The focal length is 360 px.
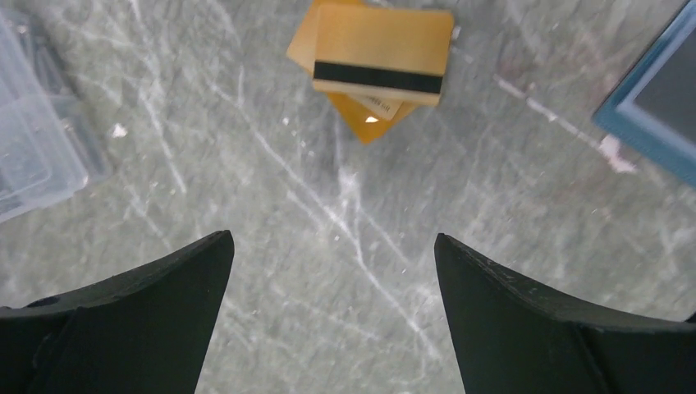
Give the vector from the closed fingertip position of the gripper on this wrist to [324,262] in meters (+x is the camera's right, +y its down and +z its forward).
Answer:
(-0.012, 0.033, 0.133)

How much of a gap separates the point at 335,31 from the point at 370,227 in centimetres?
13.9

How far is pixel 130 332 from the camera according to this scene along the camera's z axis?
0.264 feet

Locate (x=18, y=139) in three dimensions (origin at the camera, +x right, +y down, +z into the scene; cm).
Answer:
(-22.9, -4.2, 24.4)

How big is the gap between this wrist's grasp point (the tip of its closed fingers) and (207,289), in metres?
0.052

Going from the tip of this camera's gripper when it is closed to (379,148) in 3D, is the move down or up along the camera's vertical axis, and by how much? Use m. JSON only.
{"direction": "up", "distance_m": 0.054}

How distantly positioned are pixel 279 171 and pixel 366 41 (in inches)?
4.35

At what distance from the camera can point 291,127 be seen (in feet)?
0.846

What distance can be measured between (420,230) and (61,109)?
11.09 inches

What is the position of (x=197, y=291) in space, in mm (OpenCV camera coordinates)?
(-49, 30, 116)

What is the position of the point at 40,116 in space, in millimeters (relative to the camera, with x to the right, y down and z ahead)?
(-212, -57, 242)

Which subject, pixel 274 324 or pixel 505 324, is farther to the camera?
pixel 274 324

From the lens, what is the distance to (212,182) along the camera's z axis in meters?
0.277

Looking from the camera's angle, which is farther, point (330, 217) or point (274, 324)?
point (274, 324)

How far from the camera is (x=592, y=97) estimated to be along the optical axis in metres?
0.226

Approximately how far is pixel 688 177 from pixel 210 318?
0.961 feet

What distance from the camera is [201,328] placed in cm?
12.0

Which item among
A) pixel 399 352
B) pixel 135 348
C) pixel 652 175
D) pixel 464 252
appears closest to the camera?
pixel 135 348

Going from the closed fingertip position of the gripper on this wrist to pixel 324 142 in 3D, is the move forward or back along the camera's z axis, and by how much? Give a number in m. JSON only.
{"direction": "forward", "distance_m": 0.108}

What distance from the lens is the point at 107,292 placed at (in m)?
0.082

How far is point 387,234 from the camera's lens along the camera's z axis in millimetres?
269

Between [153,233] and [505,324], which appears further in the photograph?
[153,233]

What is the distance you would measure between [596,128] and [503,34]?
3.42 inches

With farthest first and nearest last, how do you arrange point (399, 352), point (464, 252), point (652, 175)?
point (399, 352), point (652, 175), point (464, 252)

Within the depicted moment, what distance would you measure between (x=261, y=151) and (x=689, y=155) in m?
0.280

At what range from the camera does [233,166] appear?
271 mm

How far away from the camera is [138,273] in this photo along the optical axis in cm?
9.6
